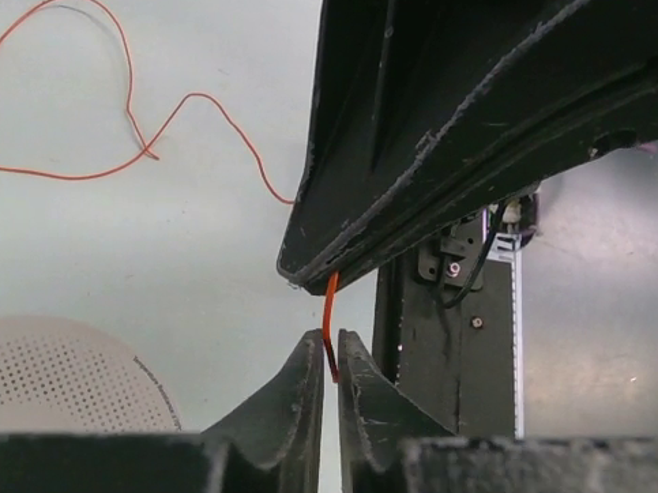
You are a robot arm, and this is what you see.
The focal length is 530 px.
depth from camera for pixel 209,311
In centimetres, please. Approximately 43 centimetres.
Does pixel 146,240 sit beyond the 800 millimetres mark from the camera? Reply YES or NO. NO
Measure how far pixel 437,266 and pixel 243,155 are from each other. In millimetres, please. Just about 208 millimetres.
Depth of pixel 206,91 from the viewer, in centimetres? Around 51 centimetres.
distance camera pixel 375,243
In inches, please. Its depth is about 5 inches.
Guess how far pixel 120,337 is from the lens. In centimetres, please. About 41 centimetres from the camera.
